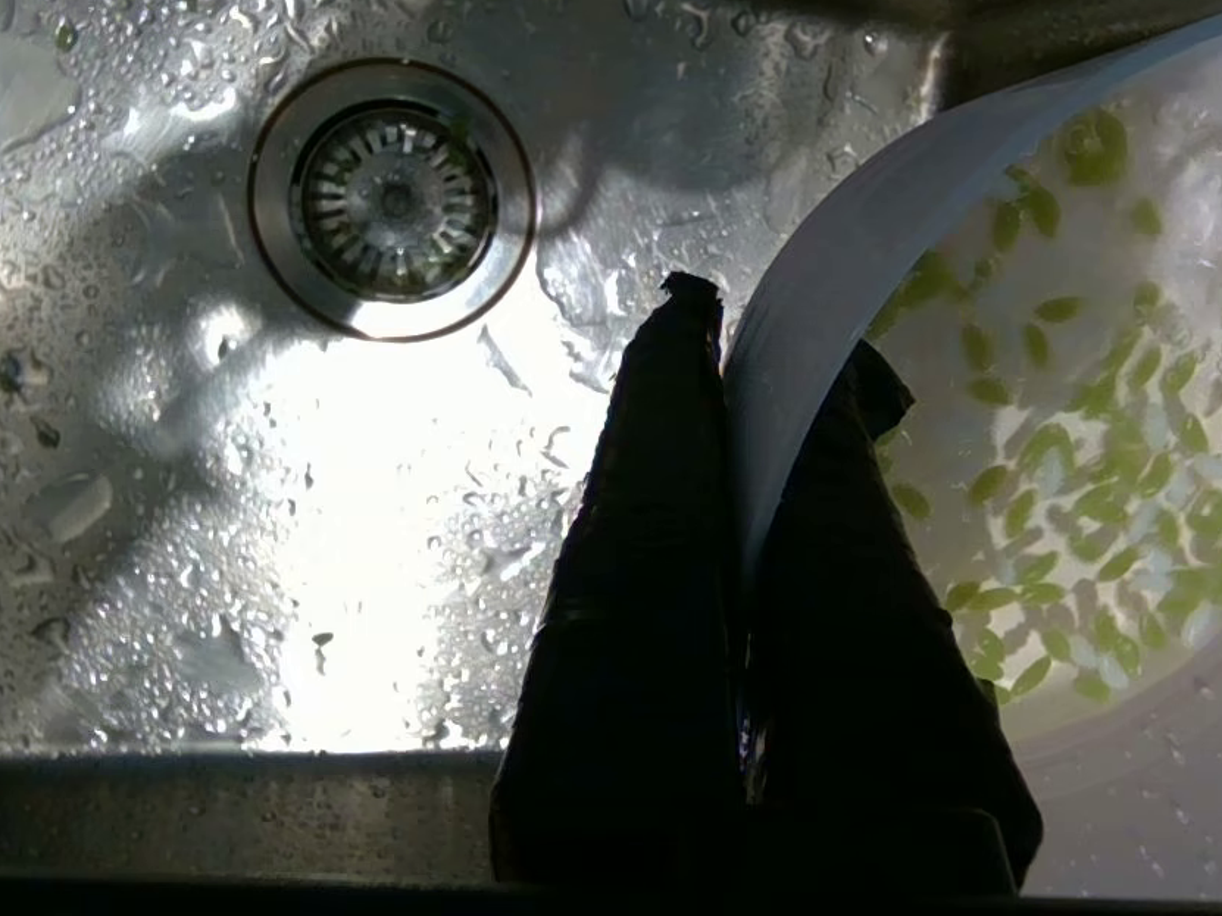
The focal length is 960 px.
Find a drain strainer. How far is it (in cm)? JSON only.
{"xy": [390, 178], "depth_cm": 40.1}
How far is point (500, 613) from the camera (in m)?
0.462
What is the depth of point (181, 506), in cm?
42.3
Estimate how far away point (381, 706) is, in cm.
46.5
